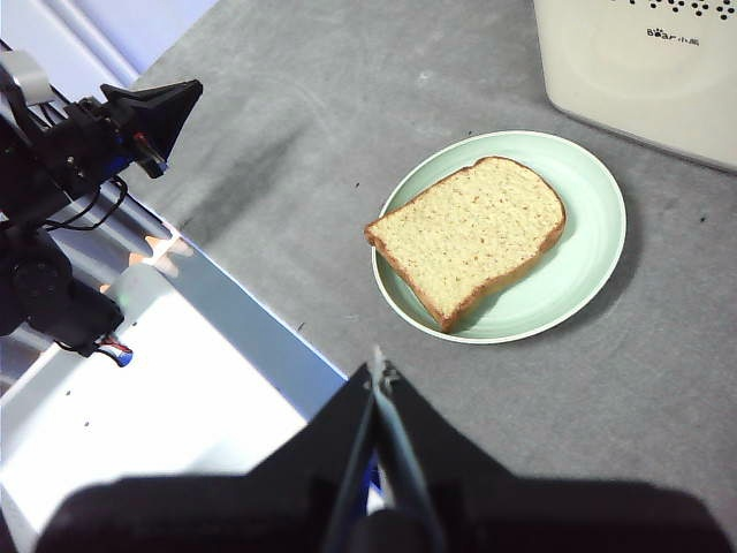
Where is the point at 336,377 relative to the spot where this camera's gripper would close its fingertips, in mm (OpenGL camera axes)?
(-34, -59, -297)

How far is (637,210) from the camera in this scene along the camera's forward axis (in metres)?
0.399

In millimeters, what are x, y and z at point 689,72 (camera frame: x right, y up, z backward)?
(196, 128, -327)

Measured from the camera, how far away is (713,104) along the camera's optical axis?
1.097 feet

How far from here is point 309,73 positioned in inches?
24.99

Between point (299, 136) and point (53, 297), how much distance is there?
0.293 m

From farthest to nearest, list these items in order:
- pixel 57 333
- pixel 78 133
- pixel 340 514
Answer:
pixel 57 333, pixel 78 133, pixel 340 514

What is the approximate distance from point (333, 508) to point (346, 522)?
1.6 centimetres

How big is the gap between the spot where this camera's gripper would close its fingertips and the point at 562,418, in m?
0.258

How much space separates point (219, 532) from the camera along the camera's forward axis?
0.173 ft

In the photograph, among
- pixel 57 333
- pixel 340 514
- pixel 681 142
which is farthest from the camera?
pixel 57 333

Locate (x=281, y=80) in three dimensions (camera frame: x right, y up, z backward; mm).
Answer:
(-120, 243, -649)

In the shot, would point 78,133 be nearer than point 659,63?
No

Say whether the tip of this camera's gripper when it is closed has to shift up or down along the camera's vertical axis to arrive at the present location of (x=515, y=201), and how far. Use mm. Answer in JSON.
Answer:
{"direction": "up", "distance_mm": 85}

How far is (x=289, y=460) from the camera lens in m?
0.083

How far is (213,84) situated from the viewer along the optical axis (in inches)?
27.47

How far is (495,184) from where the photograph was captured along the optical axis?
1.406ft

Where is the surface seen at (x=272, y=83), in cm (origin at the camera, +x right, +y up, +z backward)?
(-13.2, 24.0, -65.2)

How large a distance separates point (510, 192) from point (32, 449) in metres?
0.509

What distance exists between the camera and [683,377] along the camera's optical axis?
0.334 metres

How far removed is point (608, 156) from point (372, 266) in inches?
8.61

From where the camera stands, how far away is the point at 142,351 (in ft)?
1.686

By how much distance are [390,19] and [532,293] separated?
0.411m

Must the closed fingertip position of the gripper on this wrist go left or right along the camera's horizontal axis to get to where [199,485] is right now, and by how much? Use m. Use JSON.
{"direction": "left", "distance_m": 0.019}

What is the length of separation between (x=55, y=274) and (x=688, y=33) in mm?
501

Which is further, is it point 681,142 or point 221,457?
point 221,457

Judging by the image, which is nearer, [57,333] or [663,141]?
[663,141]
